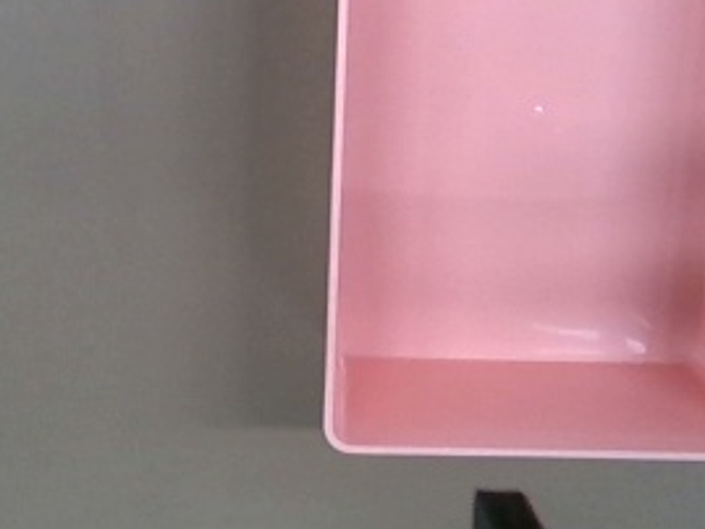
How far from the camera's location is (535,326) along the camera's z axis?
62.3 centimetres

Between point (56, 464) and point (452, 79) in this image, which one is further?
point (56, 464)

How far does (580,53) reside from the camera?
57.5 cm

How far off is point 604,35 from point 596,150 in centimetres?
6.6

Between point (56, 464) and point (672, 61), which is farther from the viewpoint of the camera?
point (56, 464)

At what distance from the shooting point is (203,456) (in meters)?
0.632

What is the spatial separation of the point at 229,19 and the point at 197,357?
0.664 ft

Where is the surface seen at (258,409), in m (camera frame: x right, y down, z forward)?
(-0.058, 0.087, 0.626)

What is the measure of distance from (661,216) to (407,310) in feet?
0.514

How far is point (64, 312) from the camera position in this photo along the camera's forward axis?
23.52 inches

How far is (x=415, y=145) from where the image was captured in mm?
583

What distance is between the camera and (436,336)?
62.0 centimetres

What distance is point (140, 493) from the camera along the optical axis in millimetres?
636

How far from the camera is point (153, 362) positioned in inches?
24.08

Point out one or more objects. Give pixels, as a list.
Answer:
- salmon-pink bin (339, 140)

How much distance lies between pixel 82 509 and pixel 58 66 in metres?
0.275

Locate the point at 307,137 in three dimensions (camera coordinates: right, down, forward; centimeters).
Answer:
(-2.6, -7.3, 57.8)

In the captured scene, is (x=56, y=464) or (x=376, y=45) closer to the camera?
(x=376, y=45)
